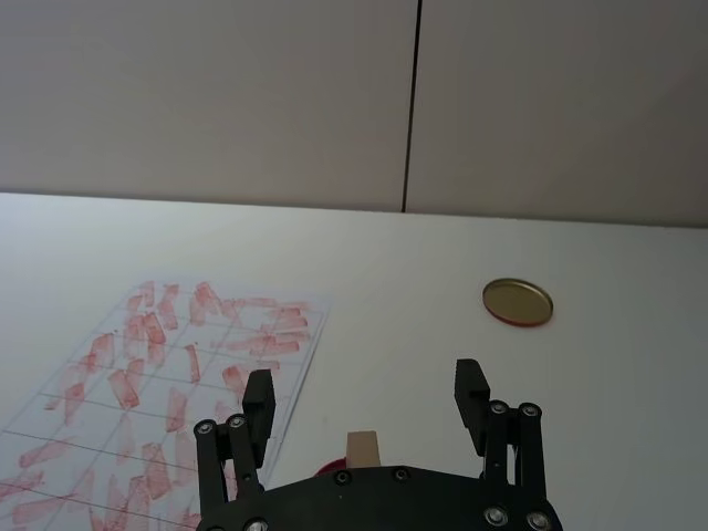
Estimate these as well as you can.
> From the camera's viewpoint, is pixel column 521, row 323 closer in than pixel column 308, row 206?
yes
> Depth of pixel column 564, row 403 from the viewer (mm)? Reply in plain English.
I'd estimate 332 millimeters.
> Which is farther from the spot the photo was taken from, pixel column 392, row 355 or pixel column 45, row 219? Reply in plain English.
The farther one is pixel column 45, row 219.
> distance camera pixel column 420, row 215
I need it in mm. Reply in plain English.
About 545 millimeters.
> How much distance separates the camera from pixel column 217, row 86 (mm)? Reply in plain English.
I'd say 480 millimeters.
